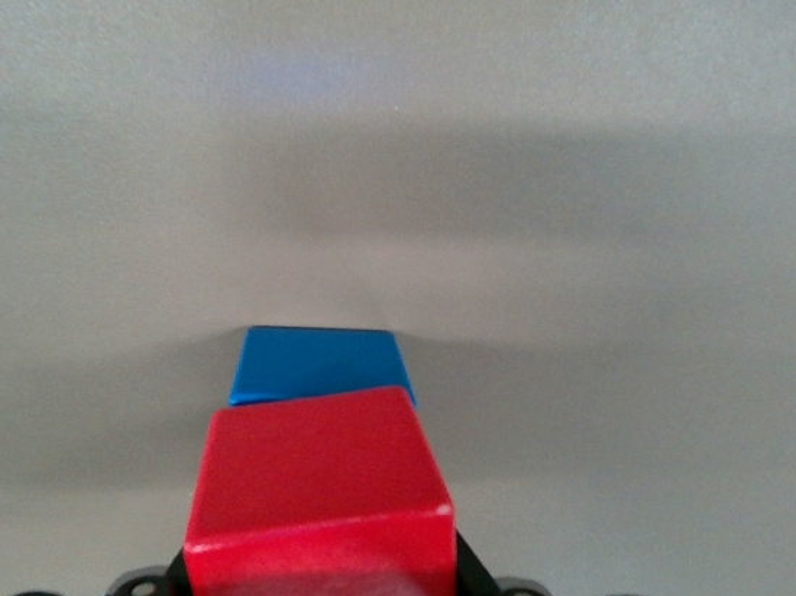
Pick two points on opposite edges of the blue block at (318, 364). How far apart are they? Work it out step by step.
Real span ≈ 5.1 cm
Endpoints: (240, 366), (403, 362)
Span in pixels = √((403 − 240)² + (366 − 362)²) = 163 px
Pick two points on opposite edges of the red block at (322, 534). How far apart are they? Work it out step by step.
Real span ≈ 5.2 cm
Endpoints: (187, 534), (455, 534)
Span in pixels = 455 − 187 = 268 px
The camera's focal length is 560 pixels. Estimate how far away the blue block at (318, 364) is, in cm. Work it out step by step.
Depth = focal length × real span / span in pixels = 560 × 5.1 / 163 = 17.5 cm
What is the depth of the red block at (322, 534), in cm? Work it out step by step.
Depth = focal length × real span / span in pixels = 560 × 5.2 / 268 = 10.9 cm
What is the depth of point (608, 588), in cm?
25.7
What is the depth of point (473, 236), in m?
0.18
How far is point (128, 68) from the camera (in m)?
0.15
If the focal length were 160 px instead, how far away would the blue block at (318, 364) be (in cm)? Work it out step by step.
Depth = focal length × real span / span in pixels = 160 × 5.1 / 163 = 5.0 cm
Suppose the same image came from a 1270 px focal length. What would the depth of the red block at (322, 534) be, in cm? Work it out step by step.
Depth = focal length × real span / span in pixels = 1270 × 5.2 / 268 = 24.6 cm
